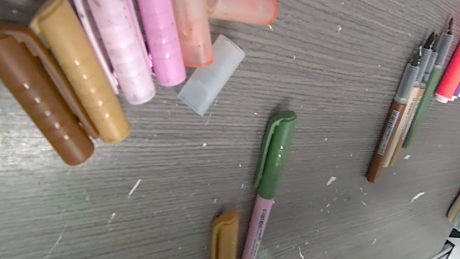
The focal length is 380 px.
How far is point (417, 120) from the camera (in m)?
0.367
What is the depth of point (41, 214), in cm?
16.7
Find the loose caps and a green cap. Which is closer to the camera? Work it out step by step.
Loose caps: pixel (121, 28), depth ≈ 14.2 cm
Green cap: pixel (275, 149), depth ≈ 23.9 cm
Depths: 14.2 < 23.9
Closer to the camera: loose caps
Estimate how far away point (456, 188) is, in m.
0.619
